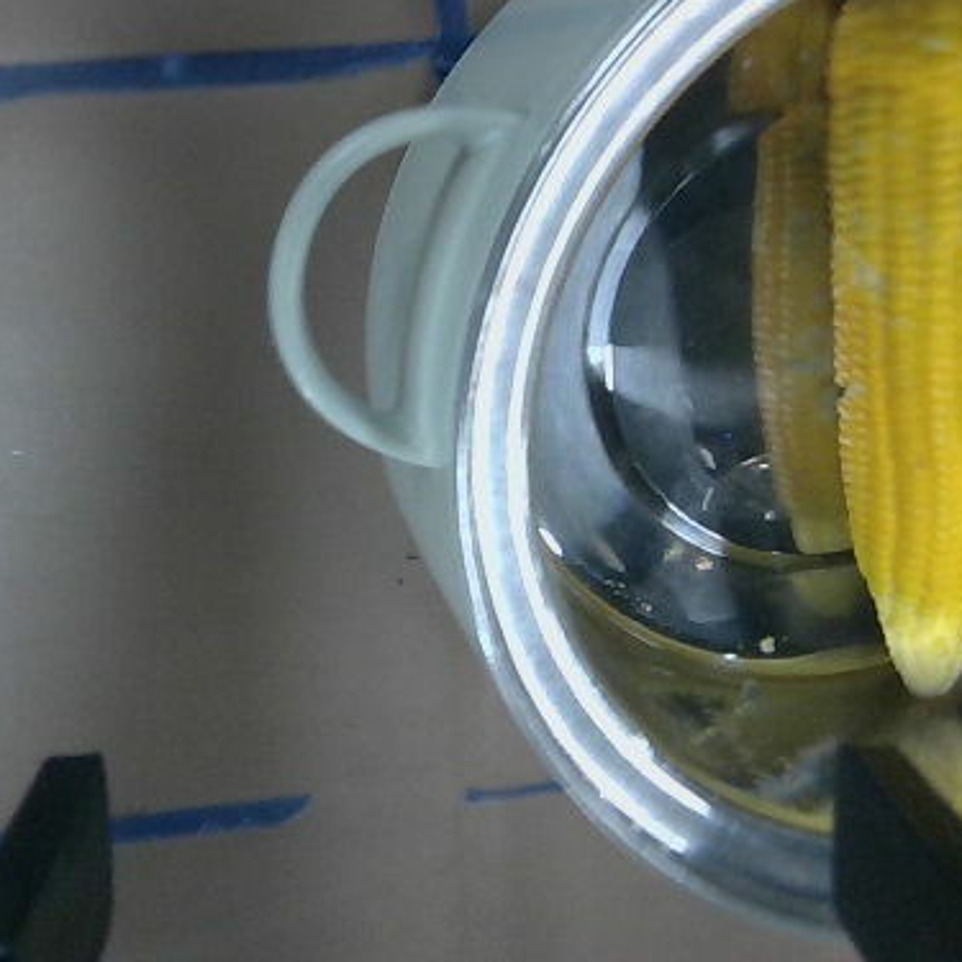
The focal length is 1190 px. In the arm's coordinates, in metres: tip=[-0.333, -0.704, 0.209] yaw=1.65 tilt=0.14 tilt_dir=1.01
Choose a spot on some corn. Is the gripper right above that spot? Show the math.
Corn: at (945, 57)
Where the gripper would land: (337, 411)
Offset right in the picture: about 0.127 m
Offset up in the picture: about 0.097 m
Picture right, in the arm's axes = (cos(yaw), sin(yaw)) = (cos(1.65), sin(1.65)) = (-0.079, 0.997)
Picture up, in the arm's axes = (-sin(yaw), cos(yaw)) = (-0.997, -0.079)
Move = offset right * picture right + offset up * picture up = 0.127 * (-0.079, 0.997) + 0.097 * (-0.997, -0.079) = (-0.107, 0.119) m
New position = tip + move = (-0.333, -0.704) + (-0.107, 0.119) = (-0.440, -0.585) m
Length of the move = sqrt((-0.107)^2 + 0.119^2) = 0.160 m
Lined up (within 0.02 m)? 0.160 >= 0.02, so no
